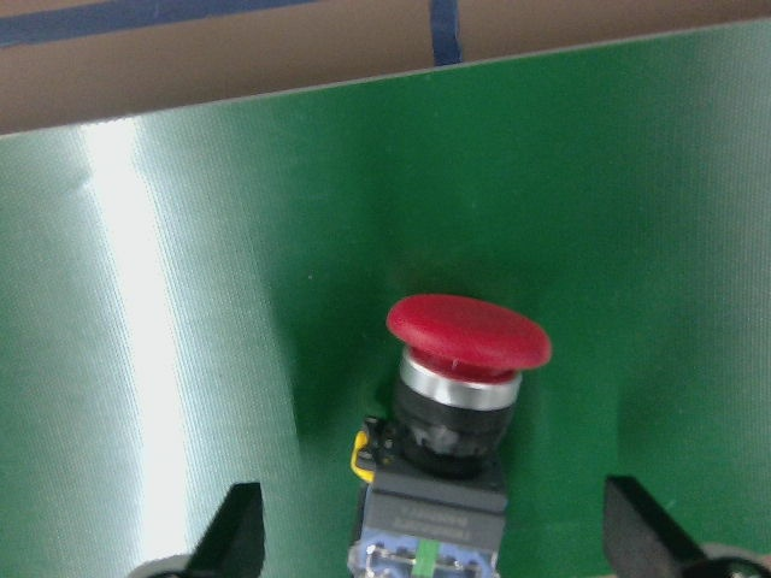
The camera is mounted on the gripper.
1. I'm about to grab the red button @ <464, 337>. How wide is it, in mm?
It's about 21 millimetres across.
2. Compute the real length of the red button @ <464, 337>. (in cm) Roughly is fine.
About 4 centimetres.
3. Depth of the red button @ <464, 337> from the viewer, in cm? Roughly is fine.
13 centimetres, roughly.
